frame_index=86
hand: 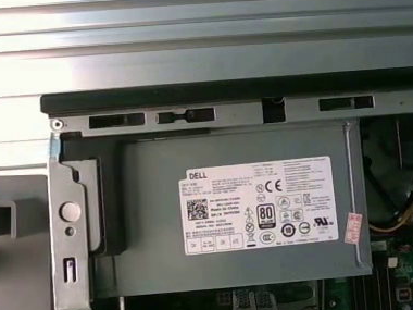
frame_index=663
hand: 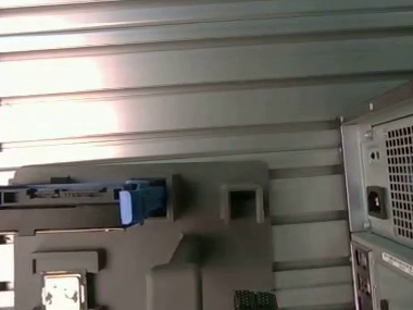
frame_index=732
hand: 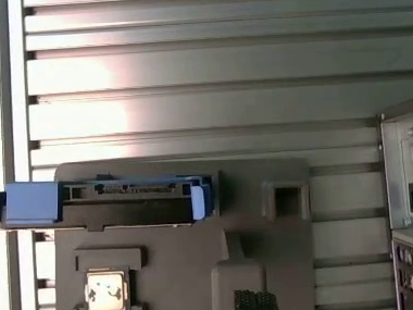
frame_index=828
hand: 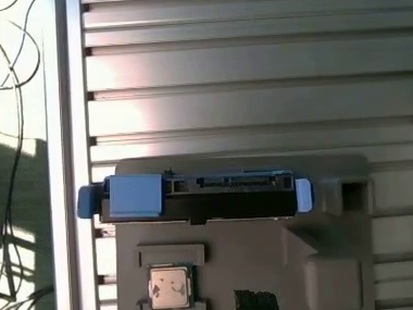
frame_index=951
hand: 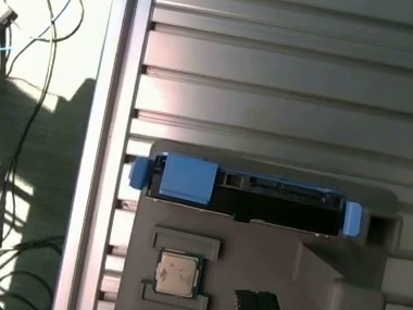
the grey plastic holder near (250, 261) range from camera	0.364 m.
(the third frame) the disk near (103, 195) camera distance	0.223 m.
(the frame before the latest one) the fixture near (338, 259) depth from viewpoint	0.228 m.
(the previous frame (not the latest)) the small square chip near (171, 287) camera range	0.354 m.
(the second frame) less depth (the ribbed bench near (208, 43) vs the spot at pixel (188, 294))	The spot at pixel (188, 294).
